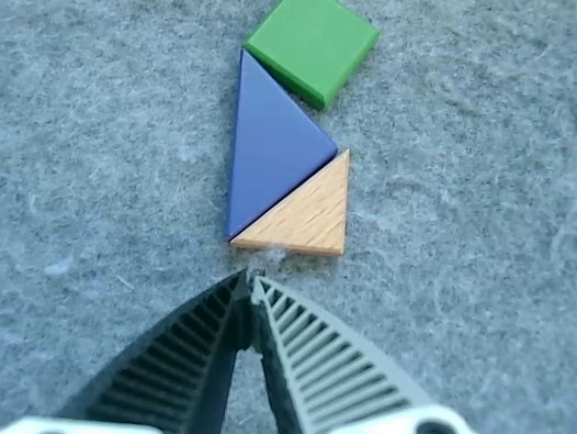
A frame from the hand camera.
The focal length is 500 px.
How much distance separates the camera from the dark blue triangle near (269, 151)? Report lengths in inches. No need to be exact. 6 inches.
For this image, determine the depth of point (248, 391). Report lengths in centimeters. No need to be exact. 15 centimeters.
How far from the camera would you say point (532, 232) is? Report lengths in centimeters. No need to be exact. 17 centimeters.
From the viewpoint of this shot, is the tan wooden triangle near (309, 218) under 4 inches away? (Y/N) N.
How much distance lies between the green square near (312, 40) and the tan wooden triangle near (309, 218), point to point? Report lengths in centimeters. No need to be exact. 6 centimeters.
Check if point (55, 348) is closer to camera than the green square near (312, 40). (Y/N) Y.
